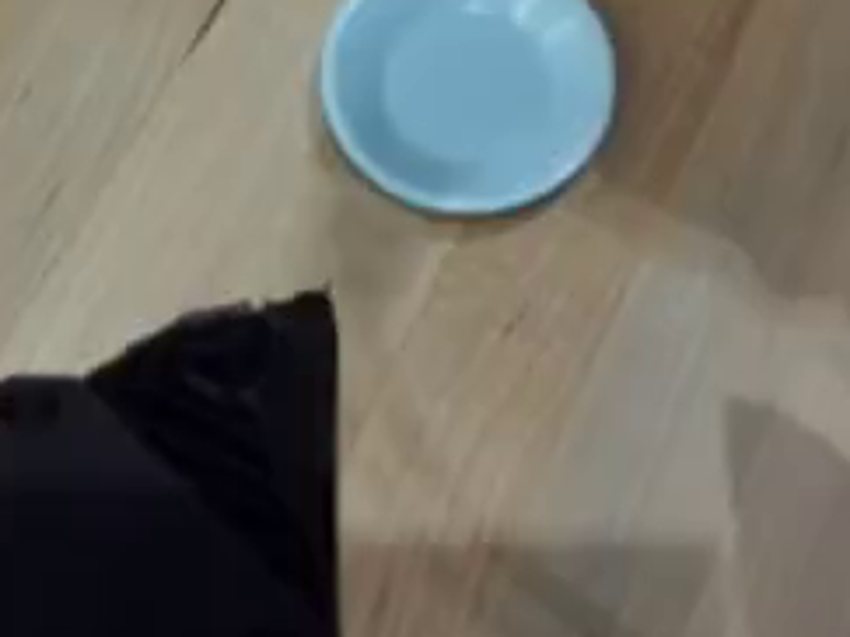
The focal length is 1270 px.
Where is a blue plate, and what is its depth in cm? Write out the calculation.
Pixel: (466, 78)
Endpoints: (320, 78), (613, 78)
Size in pixels = 613 - 320 = 293 px
Actual size: about 7.9 cm
Distance from the camera = focal length * actual size / size in pixels = 1270 * 7.9 / 293 = 34.2 cm
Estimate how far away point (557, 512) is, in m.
0.31
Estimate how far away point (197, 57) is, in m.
0.36
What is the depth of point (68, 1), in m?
0.36
